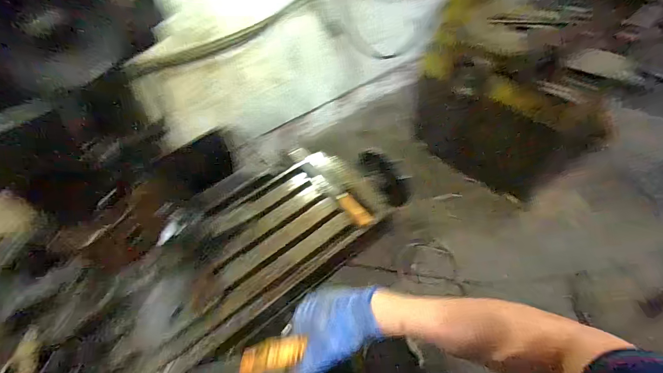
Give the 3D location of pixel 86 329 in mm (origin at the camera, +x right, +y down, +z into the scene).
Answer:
(-347, 204, 456)

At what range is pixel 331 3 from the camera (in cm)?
165.8

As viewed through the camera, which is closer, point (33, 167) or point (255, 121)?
point (33, 167)

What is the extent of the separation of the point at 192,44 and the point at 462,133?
1.224m

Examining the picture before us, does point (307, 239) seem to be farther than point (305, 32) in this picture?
No

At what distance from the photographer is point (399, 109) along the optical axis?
6.744ft

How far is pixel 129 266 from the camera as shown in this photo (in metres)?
0.509

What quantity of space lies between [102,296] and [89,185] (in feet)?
0.555

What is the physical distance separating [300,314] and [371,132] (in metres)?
1.766

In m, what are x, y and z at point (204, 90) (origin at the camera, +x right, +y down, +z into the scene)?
(-0.632, -0.479, 1.597)

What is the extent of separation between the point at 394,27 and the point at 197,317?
1.717 metres

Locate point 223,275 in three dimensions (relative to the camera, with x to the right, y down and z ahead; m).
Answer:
(-0.186, 0.154, 0.554)

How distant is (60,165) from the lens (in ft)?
1.510

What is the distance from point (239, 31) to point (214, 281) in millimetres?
1382

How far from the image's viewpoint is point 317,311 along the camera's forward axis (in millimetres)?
376

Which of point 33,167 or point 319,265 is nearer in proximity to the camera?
point 33,167

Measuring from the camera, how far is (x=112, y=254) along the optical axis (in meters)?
0.492

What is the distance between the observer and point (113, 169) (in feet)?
1.757

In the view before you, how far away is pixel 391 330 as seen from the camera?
1.112 ft

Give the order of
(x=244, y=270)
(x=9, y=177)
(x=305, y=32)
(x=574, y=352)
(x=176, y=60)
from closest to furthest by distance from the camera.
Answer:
(x=574, y=352)
(x=9, y=177)
(x=244, y=270)
(x=176, y=60)
(x=305, y=32)

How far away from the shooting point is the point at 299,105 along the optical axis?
77.53 inches

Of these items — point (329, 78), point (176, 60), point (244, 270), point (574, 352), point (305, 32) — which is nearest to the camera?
point (574, 352)

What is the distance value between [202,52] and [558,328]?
5.333 ft
